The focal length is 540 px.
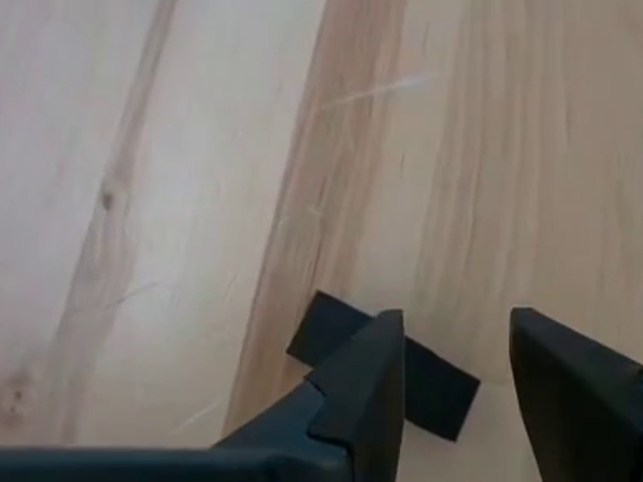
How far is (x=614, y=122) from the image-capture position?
184mm

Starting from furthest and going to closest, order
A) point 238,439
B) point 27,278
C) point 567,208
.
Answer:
1. point 567,208
2. point 27,278
3. point 238,439

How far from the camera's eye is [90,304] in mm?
154

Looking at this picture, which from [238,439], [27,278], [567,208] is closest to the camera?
[238,439]

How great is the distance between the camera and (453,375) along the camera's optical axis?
15.4 cm

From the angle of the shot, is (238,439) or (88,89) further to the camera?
(88,89)

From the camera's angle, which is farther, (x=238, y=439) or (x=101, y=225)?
(x=101, y=225)

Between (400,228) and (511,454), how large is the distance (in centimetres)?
8.1

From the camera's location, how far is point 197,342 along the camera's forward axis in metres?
0.156

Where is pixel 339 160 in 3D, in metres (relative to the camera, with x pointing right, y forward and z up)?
(0.006, 0.168, 0.025)

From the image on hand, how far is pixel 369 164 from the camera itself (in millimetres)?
170

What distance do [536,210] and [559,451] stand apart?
4.53 inches

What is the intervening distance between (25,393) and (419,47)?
15.3 cm

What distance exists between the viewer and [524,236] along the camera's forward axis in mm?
173

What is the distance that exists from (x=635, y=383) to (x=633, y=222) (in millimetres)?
138

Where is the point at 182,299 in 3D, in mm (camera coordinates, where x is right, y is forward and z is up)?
(-38, 157, -16)

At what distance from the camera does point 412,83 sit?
0.575ft

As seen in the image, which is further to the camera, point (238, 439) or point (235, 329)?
point (235, 329)

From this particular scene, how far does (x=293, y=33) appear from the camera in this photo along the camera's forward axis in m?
0.172

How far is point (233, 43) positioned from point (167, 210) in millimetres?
55

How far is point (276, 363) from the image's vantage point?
0.158m

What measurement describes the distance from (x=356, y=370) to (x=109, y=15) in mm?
139

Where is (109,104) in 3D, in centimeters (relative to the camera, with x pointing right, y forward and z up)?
(-5.9, 16.2, 3.9)
